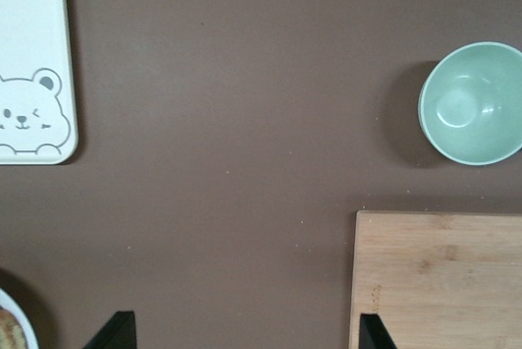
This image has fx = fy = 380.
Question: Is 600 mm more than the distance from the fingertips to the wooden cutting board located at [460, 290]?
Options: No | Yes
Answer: Yes

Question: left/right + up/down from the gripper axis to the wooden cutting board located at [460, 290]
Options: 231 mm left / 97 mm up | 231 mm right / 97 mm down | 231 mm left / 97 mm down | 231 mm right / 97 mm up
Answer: 231 mm right / 97 mm down

